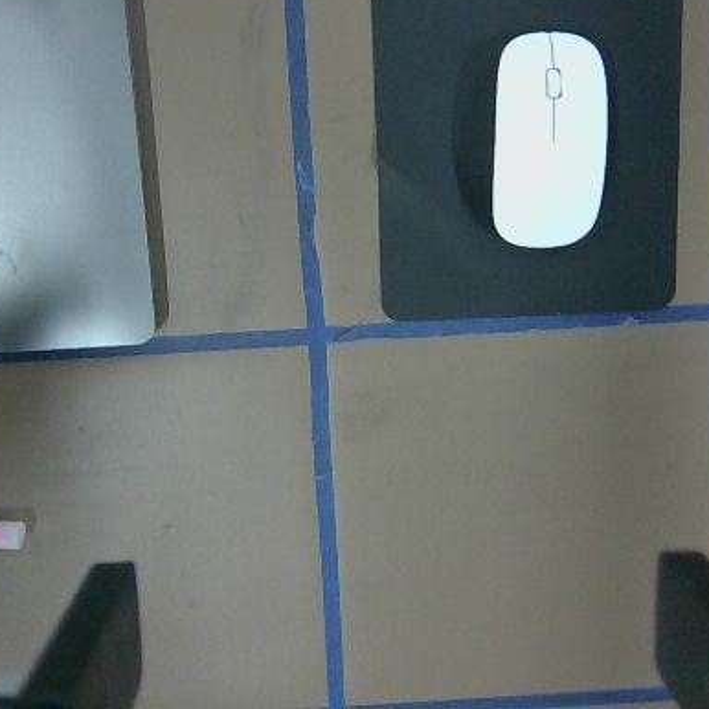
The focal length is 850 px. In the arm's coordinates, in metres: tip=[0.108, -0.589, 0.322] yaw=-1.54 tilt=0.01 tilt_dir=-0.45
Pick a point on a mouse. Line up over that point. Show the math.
Mouse: at (551, 74)
Where the gripper would land: (348, 315)
Offset right in the picture ≈ 0.106 m
Offset up in the picture ≈ 0.127 m
Picture right, in the arm's axes = (cos(yaw), sin(yaw)) = (cos(-1.54), sin(-1.54)) = (0.031, -1.000)
Picture up, in the arm's axes = (-sin(yaw), cos(yaw)) = (1.000, 0.031)
Move = offset right * picture right + offset up * picture up = 0.106 * (0.031, -1.000) + 0.127 * (1.000, 0.031) = (0.130, -0.102) m
Goal = tip + move = (0.108, -0.589) + (0.130, -0.102) = (0.238, -0.691) m
Length of the move = sqrt(0.130^2 + (-0.102)^2) = 0.165 m
Lined up already (within 0.02 m)? 0.165 >= 0.02, so no
